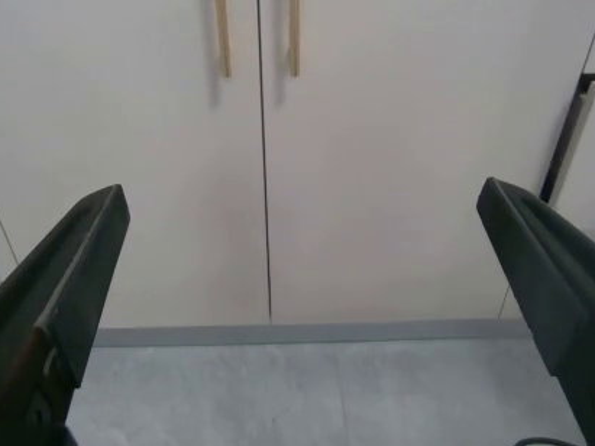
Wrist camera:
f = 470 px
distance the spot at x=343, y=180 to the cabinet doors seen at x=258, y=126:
0.14 meters.
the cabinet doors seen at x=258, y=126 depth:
0.59 meters.
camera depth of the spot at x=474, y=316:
0.83 meters.
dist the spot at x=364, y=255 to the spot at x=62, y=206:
0.44 meters.
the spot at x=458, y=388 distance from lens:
0.85 meters.
